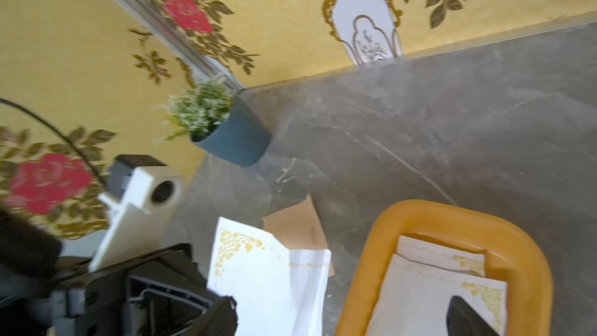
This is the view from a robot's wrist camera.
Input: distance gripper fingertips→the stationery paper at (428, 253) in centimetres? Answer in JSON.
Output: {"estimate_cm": 23.5}
